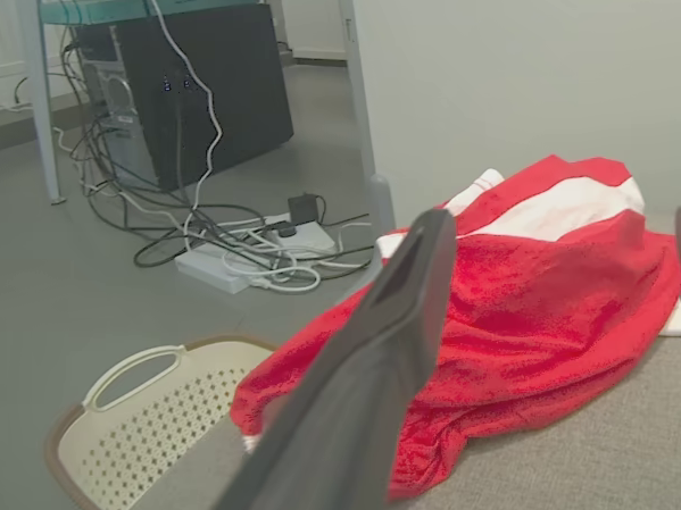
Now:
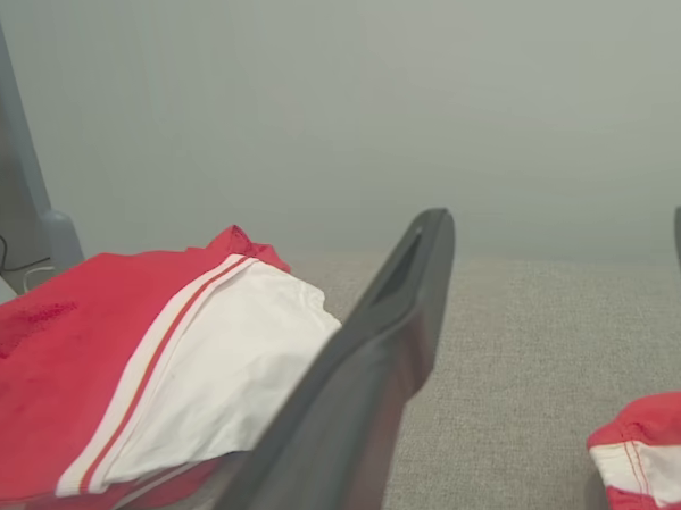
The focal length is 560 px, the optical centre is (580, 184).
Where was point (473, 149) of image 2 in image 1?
out of view
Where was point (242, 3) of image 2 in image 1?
[535, 7]
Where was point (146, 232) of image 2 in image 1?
[442, 196]
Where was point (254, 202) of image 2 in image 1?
hidden
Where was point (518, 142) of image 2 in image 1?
out of view
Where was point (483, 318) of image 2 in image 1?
out of view
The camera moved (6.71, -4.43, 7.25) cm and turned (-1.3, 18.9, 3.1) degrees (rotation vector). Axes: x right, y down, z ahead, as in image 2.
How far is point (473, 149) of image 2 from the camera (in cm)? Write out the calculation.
In image 1: out of view, so can't triangulate
Depth ≈ 71.4 cm
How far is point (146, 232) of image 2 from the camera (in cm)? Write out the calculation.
In image 1: (442, 196)
Lens distortion: too large to triangulate
Depth ≈ 74.1 cm
